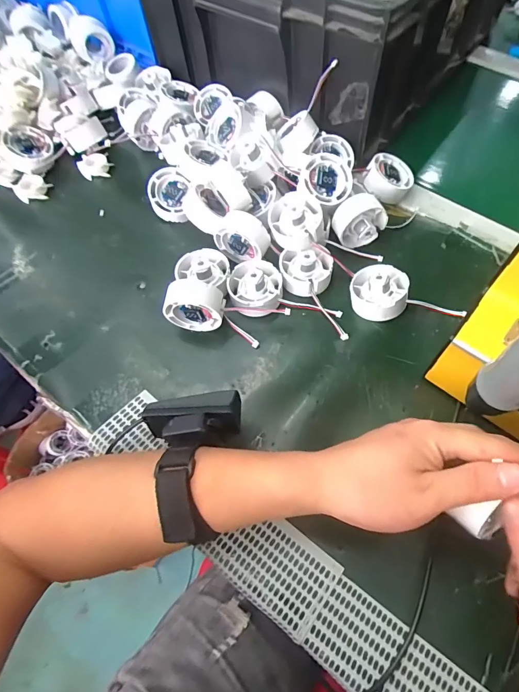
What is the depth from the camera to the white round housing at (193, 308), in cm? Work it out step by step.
Opposite edges: (162, 306), (224, 306)
Real size across the line of sight ≈ 5.9 cm
Size in pixels = 224 - 162 = 62 px
Focal length ≈ 390 px
Distance = focal length × real size / size in pixels = 390 × 5.9 / 62 = 37.1 cm
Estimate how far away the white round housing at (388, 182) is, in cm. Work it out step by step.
Opposite edges: (368, 163), (408, 194)
Real size across the line of sight ≈ 5.9 cm
Size in pixels = √((408 - 368)² + (194 - 163)²) = 51 px
Distance = focal length × real size / size in pixels = 390 × 5.9 / 51 = 45.1 cm
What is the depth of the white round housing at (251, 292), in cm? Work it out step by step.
Opposite edges: (254, 259), (254, 317)
Real size across the line of sight ≈ 5.9 cm
Size in pixels = 317 - 259 = 58 px
Distance = focal length × real size / size in pixels = 390 × 5.9 / 58 = 39.7 cm
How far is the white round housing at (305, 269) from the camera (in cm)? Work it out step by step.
Opposite edges: (278, 268), (333, 268)
Real size across the line of sight ≈ 5.7 cm
Size in pixels = 333 - 278 = 55 px
Distance = focal length × real size / size in pixels = 390 × 5.7 / 55 = 40.4 cm
